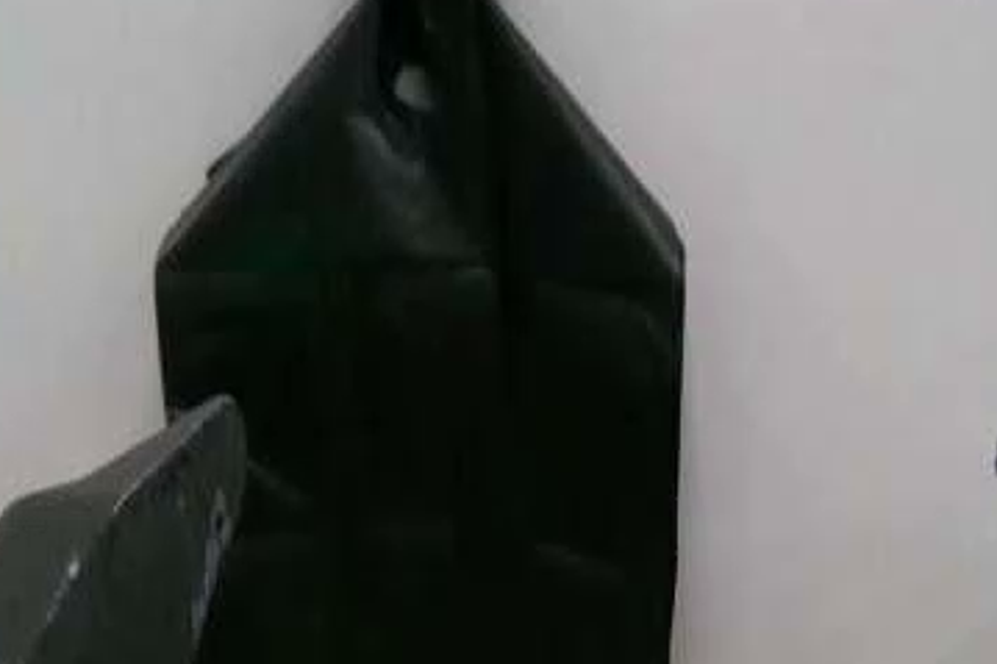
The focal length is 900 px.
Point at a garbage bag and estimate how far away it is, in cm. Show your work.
Position in the image: (429, 279)
Endpoints: (155, 297), (683, 315)
Apparent span = √((683 − 155)² + (315 − 297)²) = 528 px
Actual span ≈ 28.9 cm
Distance from the camera = focal length × actual span / apparent span = 900 × 28.9 / 528 = 49.3 cm
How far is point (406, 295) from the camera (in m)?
0.505
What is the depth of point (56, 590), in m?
0.078
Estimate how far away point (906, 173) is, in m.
0.488
